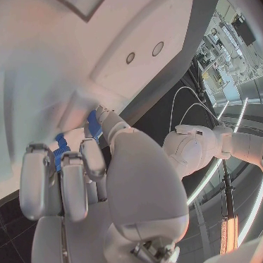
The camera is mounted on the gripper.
Prompt: depth of the spot at <150, 56>
Use centimeters. Digits only.
Response: 12.4

Prompt: How much distance separates the camera from the spot at <118, 60>? Use centimeters. Digits only.
Response: 9.0

Prompt: depth from camera for the spot at <144, 98>
Use centimeters. Digits only.
Response: 31.5

Prompt: Find the distance between the spot at <113, 70> and the camera. Use centimeters. Digits only.
Response: 9.5

Prompt: camera distance: the spot at <41, 120> less than the spot at <104, 100>?
Response: Yes

Prompt: The spot at <144, 98> and the spot at <118, 60>: distance? Use centimeters. Digits only.
Response: 23.4

Prompt: How long would a straight line from the spot at <89, 90> to the spot at <150, 56> be? Use centimeters. Digits only.
Response: 9.4

